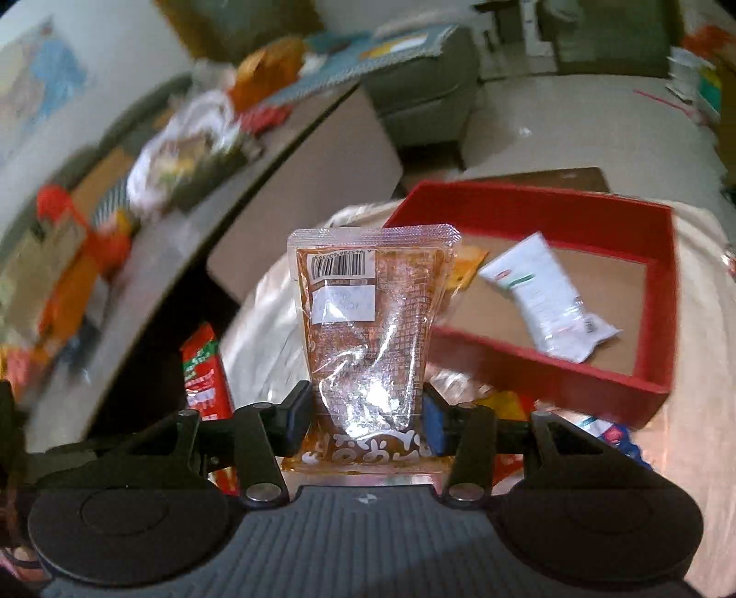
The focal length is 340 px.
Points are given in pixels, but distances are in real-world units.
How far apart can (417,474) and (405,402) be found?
0.095 ft

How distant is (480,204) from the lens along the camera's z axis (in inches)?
13.45

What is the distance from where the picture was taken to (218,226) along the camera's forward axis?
43.6cm

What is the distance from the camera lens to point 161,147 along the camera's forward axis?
65.2 cm

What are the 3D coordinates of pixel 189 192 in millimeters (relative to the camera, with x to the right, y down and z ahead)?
(-314, -207, 517)

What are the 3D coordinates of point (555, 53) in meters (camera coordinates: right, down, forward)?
(0.940, -1.288, 1.158)

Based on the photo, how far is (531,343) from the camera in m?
0.271

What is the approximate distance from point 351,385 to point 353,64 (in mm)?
975

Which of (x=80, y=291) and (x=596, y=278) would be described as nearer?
(x=596, y=278)

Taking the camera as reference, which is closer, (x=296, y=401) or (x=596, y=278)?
(x=296, y=401)

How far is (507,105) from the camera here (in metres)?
1.172

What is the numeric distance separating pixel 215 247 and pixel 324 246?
347 millimetres

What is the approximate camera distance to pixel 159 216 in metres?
0.666

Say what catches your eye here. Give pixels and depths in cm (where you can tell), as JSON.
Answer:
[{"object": "small yellow packet", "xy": [467, 269], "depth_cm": 34.9}, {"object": "cluttered table", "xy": [152, 258], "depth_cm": 49.6}, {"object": "white packet", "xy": [548, 299], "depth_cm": 26.2}, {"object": "clear orange packet", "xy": [368, 313]}, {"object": "red box", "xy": [548, 203], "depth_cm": 28.8}]

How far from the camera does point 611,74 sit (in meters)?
1.053

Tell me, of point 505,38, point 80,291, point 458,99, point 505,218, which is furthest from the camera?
point 505,38

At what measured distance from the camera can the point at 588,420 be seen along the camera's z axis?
0.206m

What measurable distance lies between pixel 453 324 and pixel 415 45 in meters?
0.783
